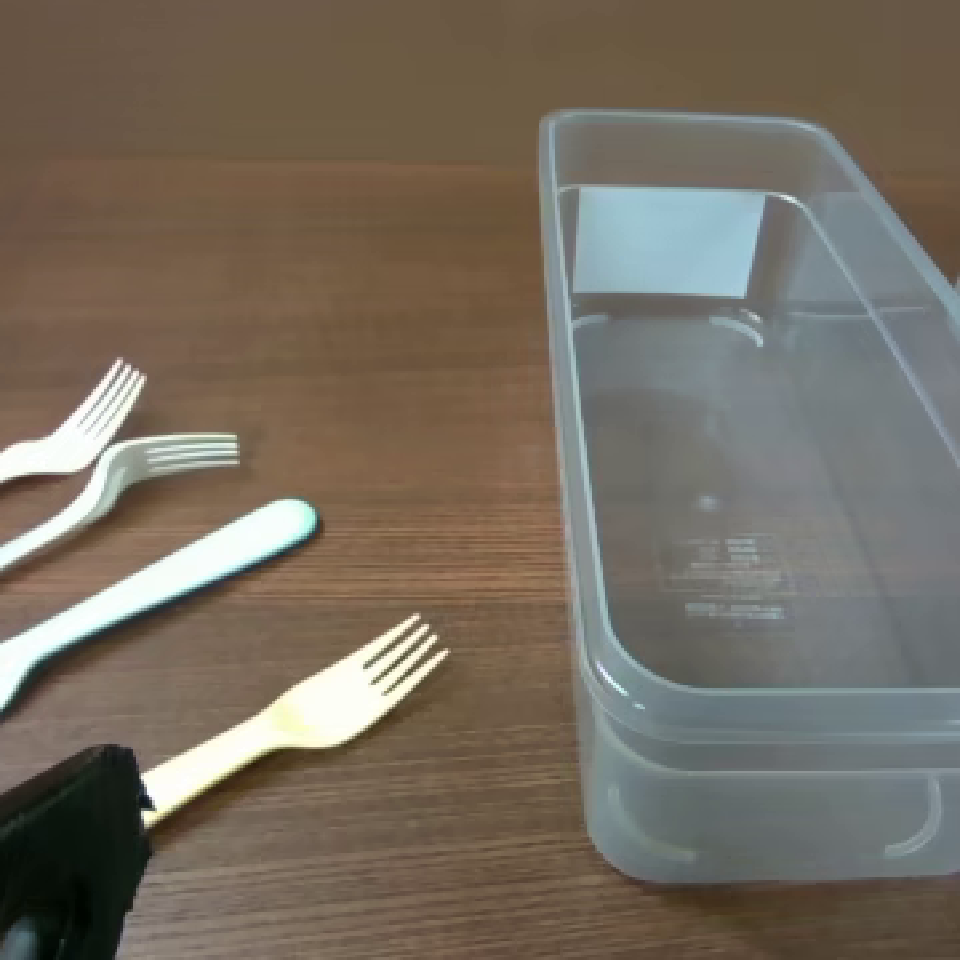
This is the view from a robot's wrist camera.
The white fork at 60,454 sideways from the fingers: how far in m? Left: 0.198 m.
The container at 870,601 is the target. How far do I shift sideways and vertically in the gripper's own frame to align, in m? Right: 0.111 m, then down: 0.103 m.
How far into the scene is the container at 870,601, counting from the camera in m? 0.311 m.
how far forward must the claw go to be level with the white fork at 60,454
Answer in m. 0.237 m.
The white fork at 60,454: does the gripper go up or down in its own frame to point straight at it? Down.
